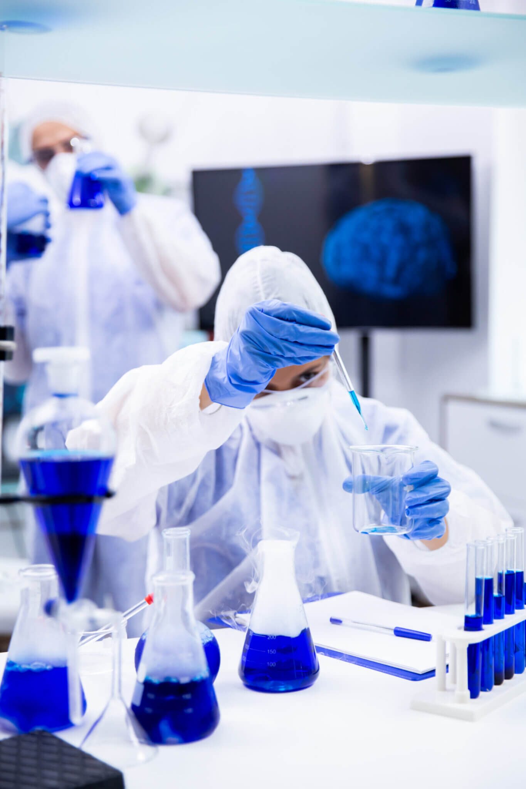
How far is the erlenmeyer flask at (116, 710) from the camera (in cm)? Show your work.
Endpoints: (108, 624), (143, 763)
True size: about 13.9 cm
Size in pixels = sqrt((143 - 108)^2 + (763 - 624)^2) = 143 px
Focal length: about 780 px
Depth = focal length * true size / size in pixels = 780 * 13.9 / 143 = 75.8 cm
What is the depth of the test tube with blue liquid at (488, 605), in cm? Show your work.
Endpoints: (488, 539), (487, 691)
True size: about 16.9 cm
Size in pixels = sqrt((488 - 487)^2 + (691 - 539)^2) = 152 px
Depth = focal length * true size / size in pixels = 780 * 16.9 / 152 = 86.7 cm
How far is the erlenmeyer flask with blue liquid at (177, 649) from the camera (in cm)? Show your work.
Endpoints: (158, 574), (191, 742)
True size: about 16.7 cm
Size in pixels = sqrt((191 - 158)^2 + (742 - 574)^2) = 171 px
Depth = focal length * true size / size in pixels = 780 * 16.7 / 171 = 76.2 cm
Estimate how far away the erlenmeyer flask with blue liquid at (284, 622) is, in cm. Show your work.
Endpoints: (261, 540), (287, 691)
True size: about 17.8 cm
Size in pixels = sqrt((287 - 261)^2 + (691 - 540)^2) = 153 px
Depth = focal length * true size / size in pixels = 780 * 17.8 / 153 = 90.7 cm
